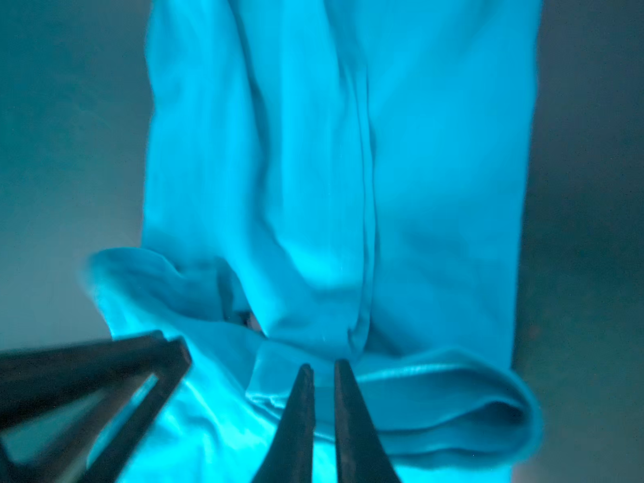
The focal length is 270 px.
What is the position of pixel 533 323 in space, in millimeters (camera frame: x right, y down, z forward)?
(90, 32, 118)

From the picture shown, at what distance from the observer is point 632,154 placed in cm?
10.0

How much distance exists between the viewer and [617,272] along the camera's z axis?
0.348ft

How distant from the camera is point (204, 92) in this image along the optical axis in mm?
155

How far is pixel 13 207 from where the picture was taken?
0.274m

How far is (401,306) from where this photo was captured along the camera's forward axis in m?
0.134

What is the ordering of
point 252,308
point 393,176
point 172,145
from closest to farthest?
point 393,176, point 252,308, point 172,145

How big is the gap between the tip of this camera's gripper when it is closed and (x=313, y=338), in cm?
4.3

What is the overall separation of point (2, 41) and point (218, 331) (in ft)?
1.205

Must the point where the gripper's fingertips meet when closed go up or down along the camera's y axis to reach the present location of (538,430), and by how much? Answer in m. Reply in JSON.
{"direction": "down", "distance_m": 0.026}

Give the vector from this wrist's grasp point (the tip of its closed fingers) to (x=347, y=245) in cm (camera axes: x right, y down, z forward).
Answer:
(1.5, -4.4, 3.8)

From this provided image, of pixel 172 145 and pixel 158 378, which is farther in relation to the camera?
pixel 172 145

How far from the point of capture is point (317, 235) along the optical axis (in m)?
0.138

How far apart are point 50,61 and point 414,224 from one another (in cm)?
33.5

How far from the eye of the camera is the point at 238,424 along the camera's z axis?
15.7 cm

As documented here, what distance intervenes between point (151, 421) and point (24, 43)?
13.87 inches

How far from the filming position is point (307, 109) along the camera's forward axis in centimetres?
13.2

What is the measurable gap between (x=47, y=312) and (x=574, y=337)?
1.333 feet

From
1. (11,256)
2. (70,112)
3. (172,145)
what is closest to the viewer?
(172,145)

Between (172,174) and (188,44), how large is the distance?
74mm

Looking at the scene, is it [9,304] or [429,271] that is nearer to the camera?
[429,271]

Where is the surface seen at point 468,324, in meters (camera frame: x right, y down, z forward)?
(0.066, 0.035, 0.126)

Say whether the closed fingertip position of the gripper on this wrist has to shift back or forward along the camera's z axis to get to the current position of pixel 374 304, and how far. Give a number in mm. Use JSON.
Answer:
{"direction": "forward", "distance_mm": 41}

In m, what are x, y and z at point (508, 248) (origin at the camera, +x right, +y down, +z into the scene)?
(0.080, 0.003, 0.118)

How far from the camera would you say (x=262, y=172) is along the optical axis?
0.148 m

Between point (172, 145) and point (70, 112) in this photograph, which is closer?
point (172, 145)

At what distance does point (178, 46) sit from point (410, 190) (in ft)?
0.538
